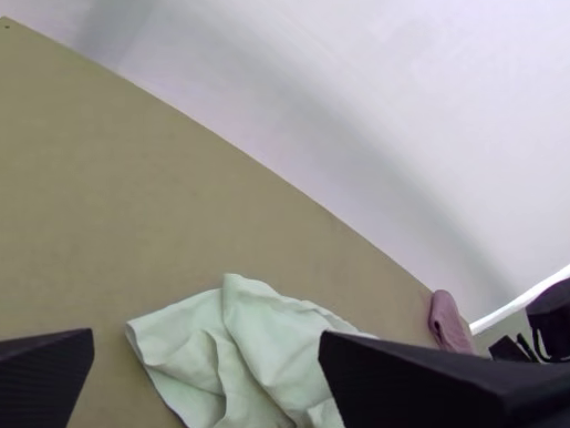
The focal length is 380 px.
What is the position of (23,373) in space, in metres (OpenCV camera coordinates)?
(-0.050, 0.031, 0.057)

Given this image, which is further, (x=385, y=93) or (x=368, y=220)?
(x=368, y=220)

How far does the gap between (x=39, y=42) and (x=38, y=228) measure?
0.306m

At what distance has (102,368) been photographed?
0.784 feet

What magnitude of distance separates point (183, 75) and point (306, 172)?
0.270 meters

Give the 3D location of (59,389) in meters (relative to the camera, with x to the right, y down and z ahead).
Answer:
(-0.051, 0.041, 0.071)

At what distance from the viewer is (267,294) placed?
1.225 ft

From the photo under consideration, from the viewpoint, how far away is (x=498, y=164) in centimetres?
69.5

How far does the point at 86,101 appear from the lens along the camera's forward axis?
15.62 inches

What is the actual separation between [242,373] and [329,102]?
1.418 feet

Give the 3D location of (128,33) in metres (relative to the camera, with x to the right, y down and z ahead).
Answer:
(-0.213, -0.269, 0.480)

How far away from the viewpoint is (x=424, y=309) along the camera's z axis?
29.53 inches

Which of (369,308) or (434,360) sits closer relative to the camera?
(434,360)

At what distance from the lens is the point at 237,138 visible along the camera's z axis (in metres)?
0.621

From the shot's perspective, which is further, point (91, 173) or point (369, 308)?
point (369, 308)

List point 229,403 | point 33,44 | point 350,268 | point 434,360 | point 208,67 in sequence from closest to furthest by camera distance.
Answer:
point 434,360 → point 229,403 → point 33,44 → point 208,67 → point 350,268

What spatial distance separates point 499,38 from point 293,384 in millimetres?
607

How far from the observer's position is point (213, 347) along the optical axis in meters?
0.318

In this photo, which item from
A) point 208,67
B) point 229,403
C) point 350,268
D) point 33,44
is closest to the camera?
point 229,403

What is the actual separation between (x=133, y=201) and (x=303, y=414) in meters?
0.262

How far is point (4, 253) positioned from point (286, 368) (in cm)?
25.9

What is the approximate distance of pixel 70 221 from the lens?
29.2 cm

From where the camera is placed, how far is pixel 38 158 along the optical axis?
0.991 ft
